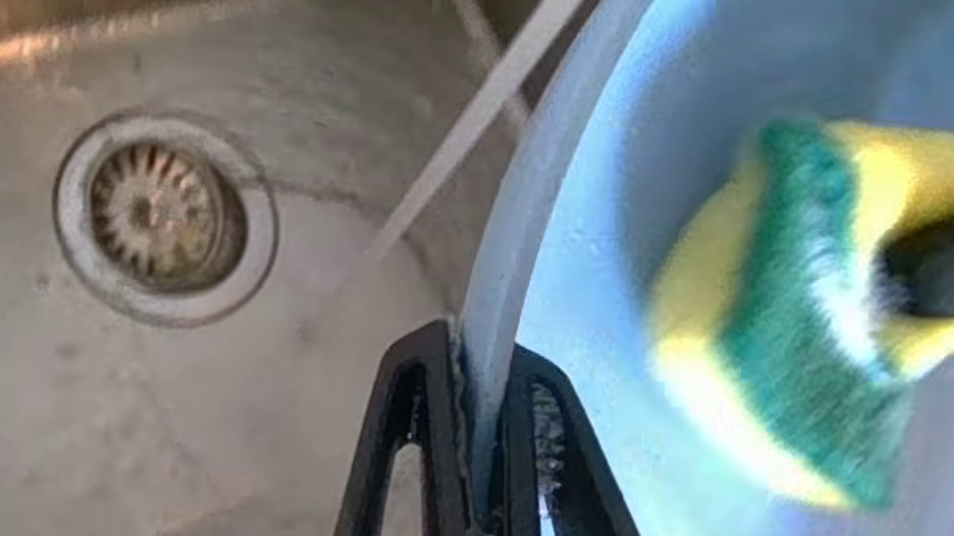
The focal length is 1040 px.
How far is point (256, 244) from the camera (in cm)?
55.2
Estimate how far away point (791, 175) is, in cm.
16.9
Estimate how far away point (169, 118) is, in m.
0.549
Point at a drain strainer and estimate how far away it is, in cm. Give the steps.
Position in the image: (164, 209)
Opposite edges: (58, 221), (274, 221)
Span in the image = 274 − 58 = 216 px
Real span ≈ 11.3 cm
Distance from the camera = focal length × real span ÷ span in the image = 1040 × 11.3 ÷ 216 = 54.4 cm
